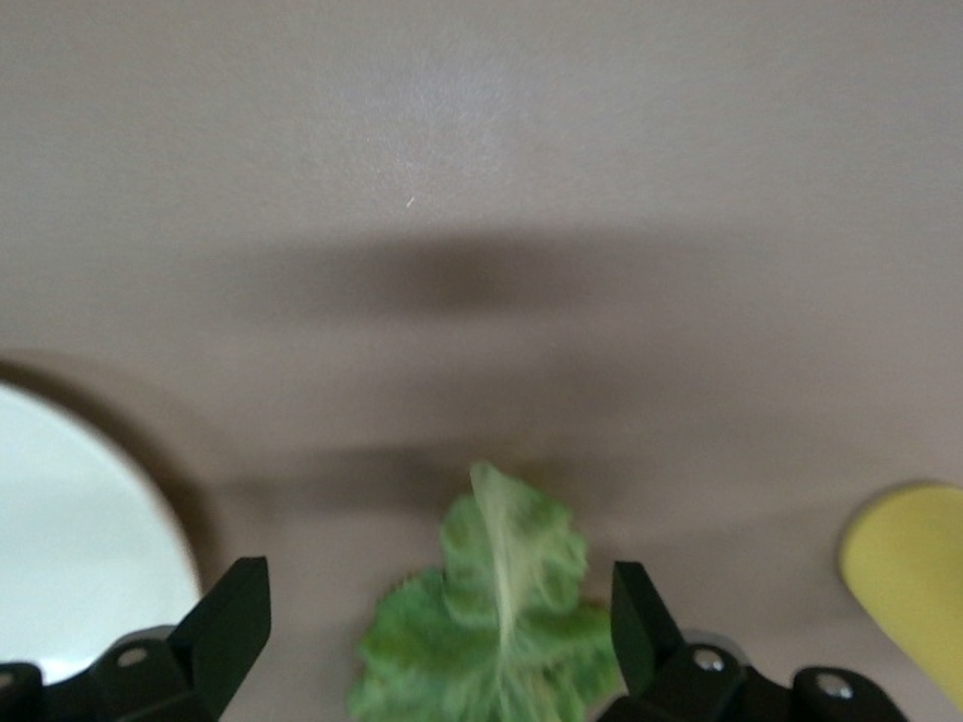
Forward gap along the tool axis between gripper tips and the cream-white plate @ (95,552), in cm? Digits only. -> 8.0
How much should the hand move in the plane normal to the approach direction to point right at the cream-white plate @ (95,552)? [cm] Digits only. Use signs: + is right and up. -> -15.4, -3.0
